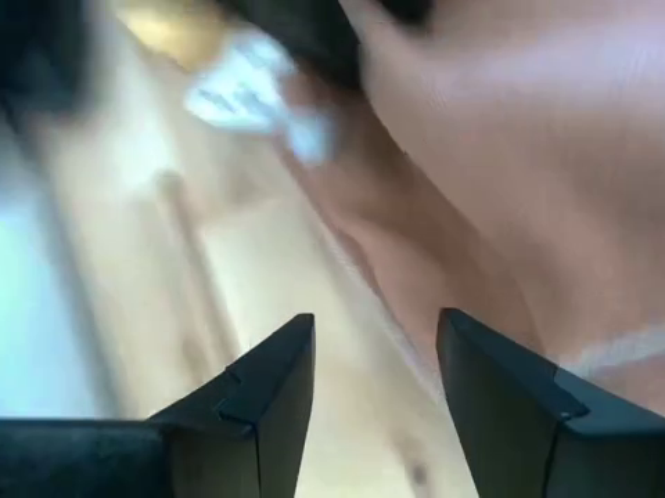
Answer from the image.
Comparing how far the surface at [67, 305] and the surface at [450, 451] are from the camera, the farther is the surface at [67, 305].
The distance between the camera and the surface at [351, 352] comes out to 15 centimetres.
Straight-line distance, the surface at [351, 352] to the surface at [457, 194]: 7 centimetres.
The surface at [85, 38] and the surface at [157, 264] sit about 12 centimetres from each other.
